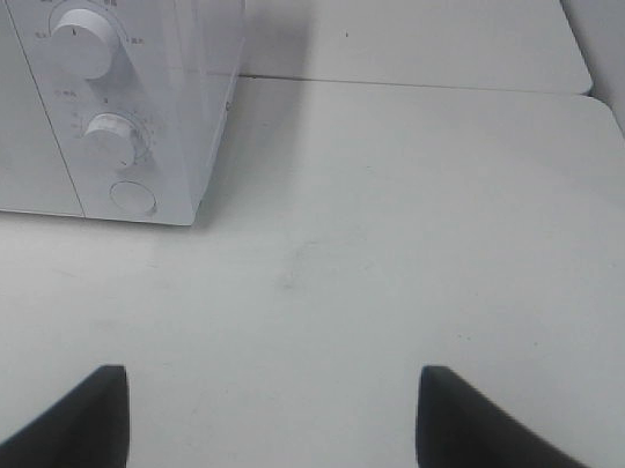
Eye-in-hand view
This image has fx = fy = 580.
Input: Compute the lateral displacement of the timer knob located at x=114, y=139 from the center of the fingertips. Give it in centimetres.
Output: Left by 10.3 cm
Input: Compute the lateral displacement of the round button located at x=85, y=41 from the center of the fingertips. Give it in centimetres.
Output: Left by 10.5 cm
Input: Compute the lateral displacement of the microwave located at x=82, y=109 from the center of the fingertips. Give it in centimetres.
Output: Left by 12.5 cm
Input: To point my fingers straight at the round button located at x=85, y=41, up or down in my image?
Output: Up
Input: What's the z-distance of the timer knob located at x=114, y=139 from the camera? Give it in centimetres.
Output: 39.4 cm
